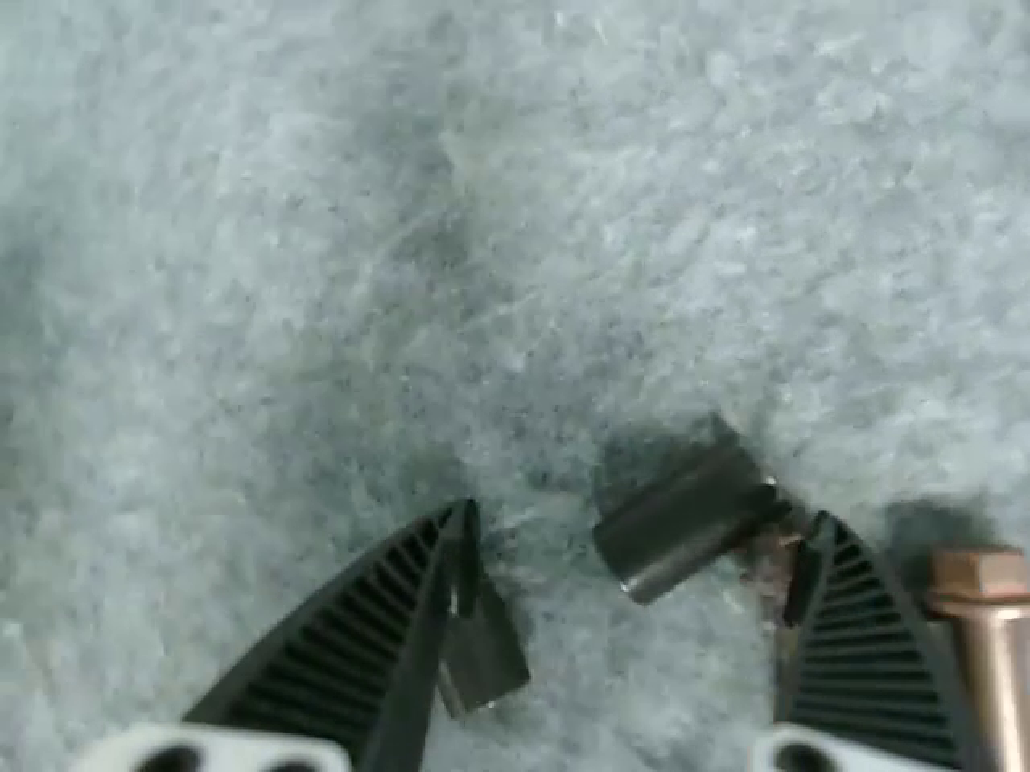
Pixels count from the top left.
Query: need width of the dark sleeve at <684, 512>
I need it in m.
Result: 0.017
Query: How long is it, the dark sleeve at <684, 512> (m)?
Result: 0.032
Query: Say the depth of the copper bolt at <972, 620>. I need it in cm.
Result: 11.4
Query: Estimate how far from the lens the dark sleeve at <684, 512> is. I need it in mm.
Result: 128
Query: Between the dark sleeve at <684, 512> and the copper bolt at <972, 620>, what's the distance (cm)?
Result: 4.7
